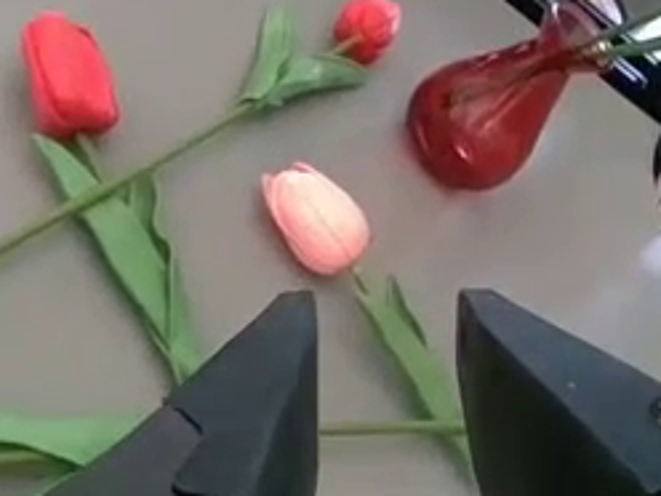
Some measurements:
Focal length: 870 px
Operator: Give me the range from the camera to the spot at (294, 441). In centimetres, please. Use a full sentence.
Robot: Seen from the camera, the spot at (294, 441) lies at a depth of 8.3 cm.
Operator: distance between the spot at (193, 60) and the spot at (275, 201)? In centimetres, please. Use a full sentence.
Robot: The direct distance between the spot at (193, 60) and the spot at (275, 201) works out to 8.0 cm.
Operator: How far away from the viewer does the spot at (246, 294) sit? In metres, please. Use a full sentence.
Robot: The camera is separated from the spot at (246, 294) by 0.329 m.
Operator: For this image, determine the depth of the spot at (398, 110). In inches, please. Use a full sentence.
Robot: The range from the camera to the spot at (398, 110) is 17.8 in.
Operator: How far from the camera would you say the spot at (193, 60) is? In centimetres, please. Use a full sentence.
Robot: The spot at (193, 60) has a depth from the camera of 37.5 cm.
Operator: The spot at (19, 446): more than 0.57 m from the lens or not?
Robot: no
